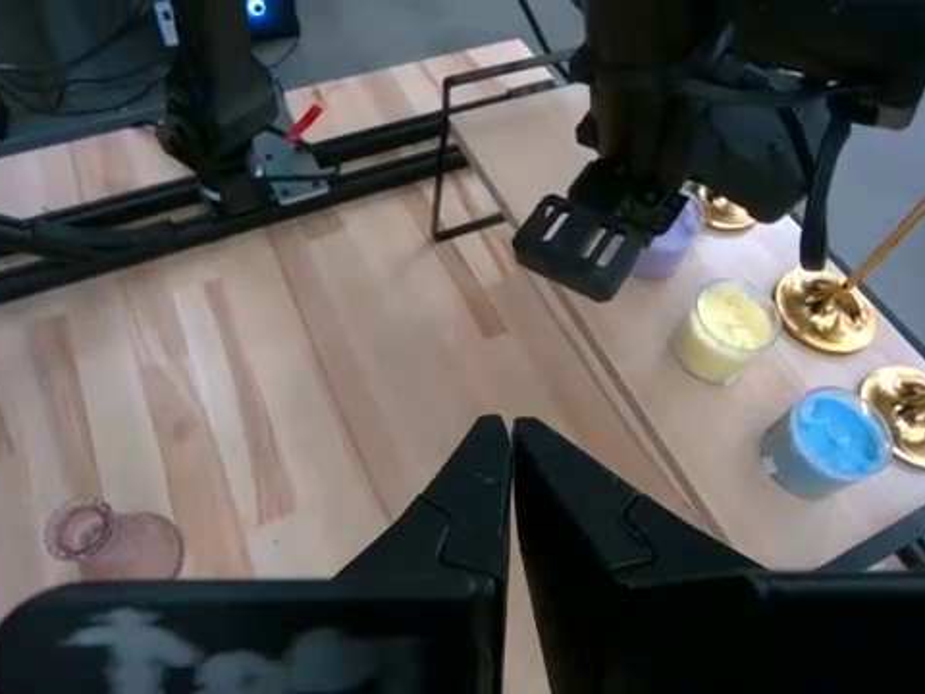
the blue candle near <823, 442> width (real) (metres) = 0.063
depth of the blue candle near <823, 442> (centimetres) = 33.4
